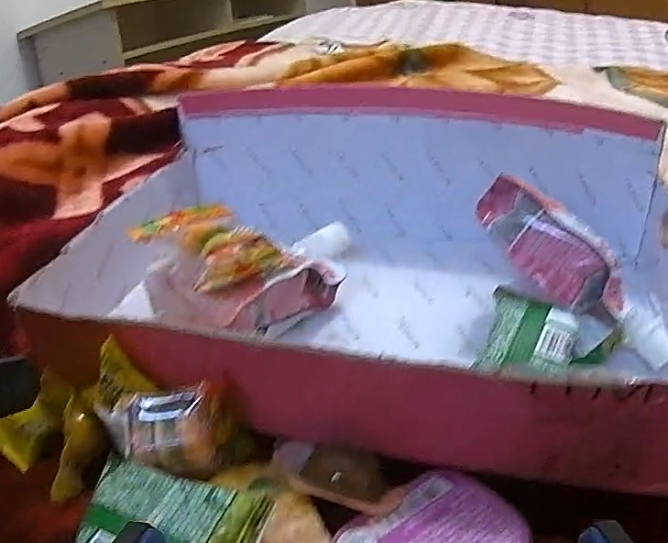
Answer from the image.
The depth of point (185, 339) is 18.6 cm.
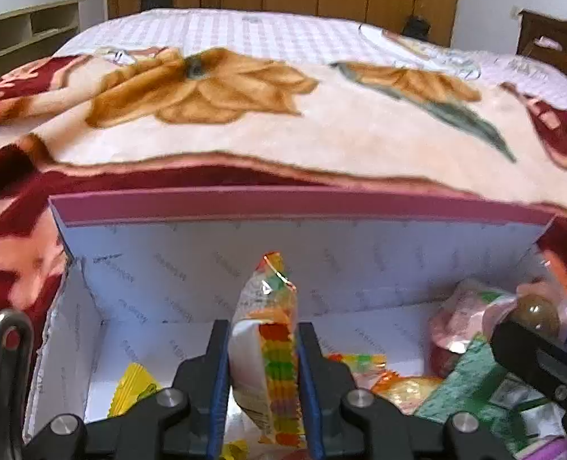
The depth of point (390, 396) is 14.3 cm.
